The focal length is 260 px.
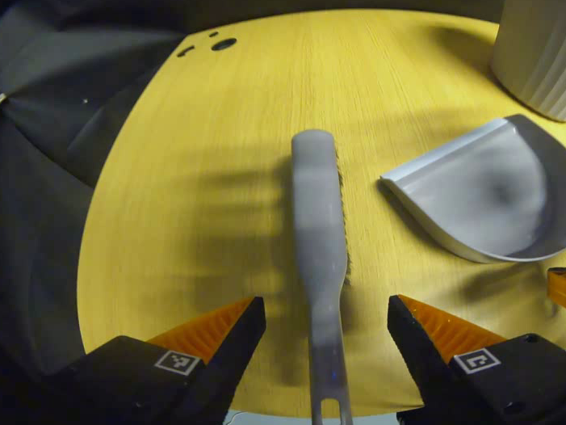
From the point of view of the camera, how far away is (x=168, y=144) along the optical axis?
0.297 m

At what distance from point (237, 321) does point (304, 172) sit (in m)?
0.119

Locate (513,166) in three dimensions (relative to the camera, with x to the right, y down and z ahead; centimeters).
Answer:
(23.4, -4.8, 18.3)

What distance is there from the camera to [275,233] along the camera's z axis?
21.9 cm

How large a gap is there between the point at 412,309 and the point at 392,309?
14mm

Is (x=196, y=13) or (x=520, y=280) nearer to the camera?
(x=520, y=280)

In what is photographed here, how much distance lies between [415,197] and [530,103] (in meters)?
0.253

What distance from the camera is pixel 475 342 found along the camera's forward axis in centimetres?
6.7

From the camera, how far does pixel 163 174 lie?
0.276 m

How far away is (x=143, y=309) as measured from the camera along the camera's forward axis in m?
0.214

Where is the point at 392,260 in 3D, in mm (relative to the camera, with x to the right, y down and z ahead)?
(83, 44, 186)

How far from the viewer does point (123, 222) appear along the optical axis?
0.853ft

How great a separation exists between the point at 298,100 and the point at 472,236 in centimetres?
25.0

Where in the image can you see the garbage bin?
[555, 48]

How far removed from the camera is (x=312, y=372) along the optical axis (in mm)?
107

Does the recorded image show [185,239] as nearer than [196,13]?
Yes

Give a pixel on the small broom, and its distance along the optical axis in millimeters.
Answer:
(319, 230), 160 millimeters

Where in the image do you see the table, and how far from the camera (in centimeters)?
[196,215], 24.3 centimeters

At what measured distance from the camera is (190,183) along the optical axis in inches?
10.31

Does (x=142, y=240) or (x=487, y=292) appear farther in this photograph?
(x=142, y=240)
